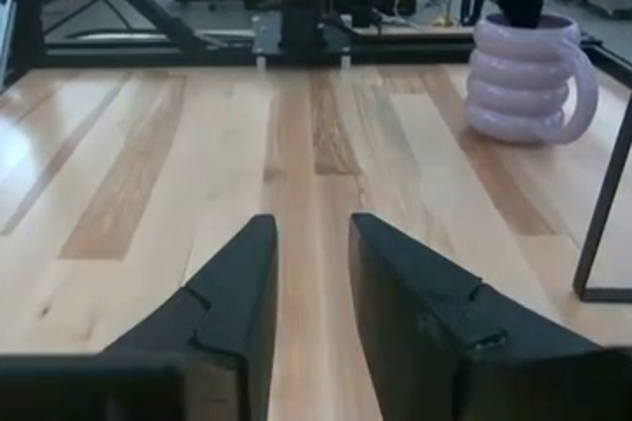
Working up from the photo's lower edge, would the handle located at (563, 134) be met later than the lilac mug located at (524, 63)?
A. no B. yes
A
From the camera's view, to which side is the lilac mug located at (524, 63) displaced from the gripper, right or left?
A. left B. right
B
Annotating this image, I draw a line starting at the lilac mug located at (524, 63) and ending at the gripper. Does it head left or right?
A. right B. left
B
